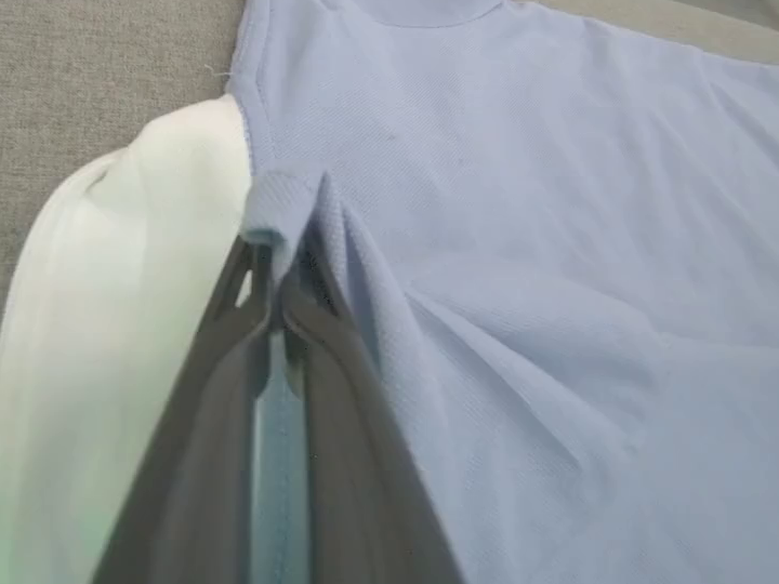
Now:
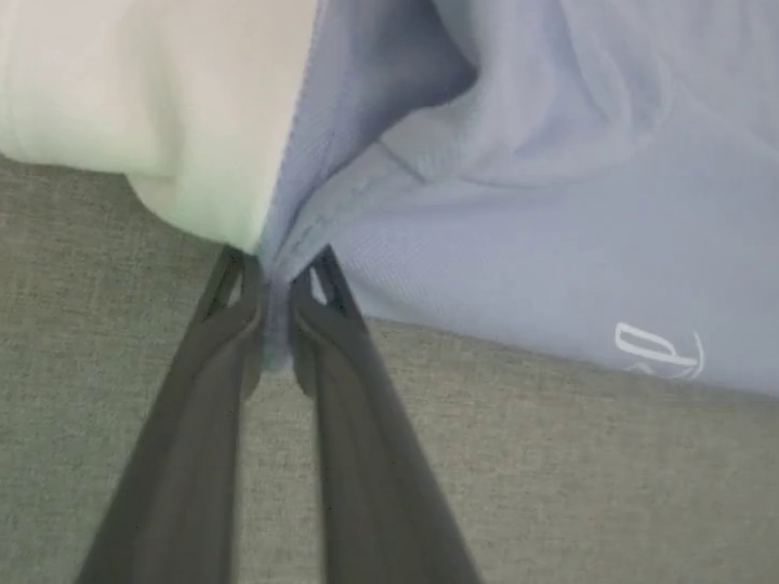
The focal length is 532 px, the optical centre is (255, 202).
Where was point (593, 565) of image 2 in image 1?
out of view
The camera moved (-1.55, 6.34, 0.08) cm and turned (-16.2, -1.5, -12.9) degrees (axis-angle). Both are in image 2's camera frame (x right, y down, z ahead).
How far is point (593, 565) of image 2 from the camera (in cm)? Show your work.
Match in image 1: out of view, so can't triangulate
Estimated depth ~ 16.5 cm
